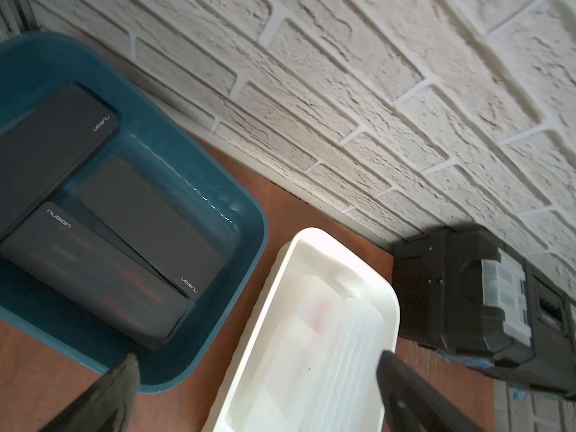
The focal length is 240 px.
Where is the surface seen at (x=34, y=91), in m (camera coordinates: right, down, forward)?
(-0.314, -0.144, 0.267)

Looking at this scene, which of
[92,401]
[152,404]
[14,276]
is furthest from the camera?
[152,404]

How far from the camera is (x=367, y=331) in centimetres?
37.2

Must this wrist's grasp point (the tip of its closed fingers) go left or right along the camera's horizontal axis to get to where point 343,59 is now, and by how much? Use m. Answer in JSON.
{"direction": "right", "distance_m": 0.071}

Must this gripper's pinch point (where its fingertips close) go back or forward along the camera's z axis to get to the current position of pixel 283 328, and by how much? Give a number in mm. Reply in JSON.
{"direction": "forward", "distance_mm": 210}

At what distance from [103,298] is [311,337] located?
0.26m

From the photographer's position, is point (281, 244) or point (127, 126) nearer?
point (127, 126)

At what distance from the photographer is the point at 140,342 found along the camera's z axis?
27.1 cm

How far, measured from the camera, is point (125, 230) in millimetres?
282

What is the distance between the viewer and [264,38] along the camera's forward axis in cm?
28.3

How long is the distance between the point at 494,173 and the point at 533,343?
0.27m

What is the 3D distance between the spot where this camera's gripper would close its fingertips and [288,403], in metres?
0.25

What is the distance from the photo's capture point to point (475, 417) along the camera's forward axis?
2.017 ft

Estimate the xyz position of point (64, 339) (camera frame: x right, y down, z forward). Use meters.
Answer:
(-0.212, 0.110, 0.203)

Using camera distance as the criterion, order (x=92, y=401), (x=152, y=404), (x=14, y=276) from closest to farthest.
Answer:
(x=92, y=401)
(x=14, y=276)
(x=152, y=404)

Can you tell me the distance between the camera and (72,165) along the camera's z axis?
0.873ft

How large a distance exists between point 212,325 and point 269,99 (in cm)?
29.6

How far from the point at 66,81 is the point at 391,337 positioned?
0.58 m

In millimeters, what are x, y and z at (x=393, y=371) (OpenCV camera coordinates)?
(36, 50, 87)

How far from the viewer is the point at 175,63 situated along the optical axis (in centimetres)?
33.0

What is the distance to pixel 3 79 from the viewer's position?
0.23 metres

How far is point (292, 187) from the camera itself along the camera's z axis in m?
0.50

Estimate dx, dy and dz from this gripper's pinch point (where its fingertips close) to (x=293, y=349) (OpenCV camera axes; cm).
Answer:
(1.6, 10.3, 20.9)

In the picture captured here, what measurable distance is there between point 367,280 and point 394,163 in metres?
0.19

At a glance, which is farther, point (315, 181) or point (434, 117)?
point (315, 181)

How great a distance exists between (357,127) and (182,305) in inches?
13.07

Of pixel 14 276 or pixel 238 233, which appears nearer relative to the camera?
pixel 14 276
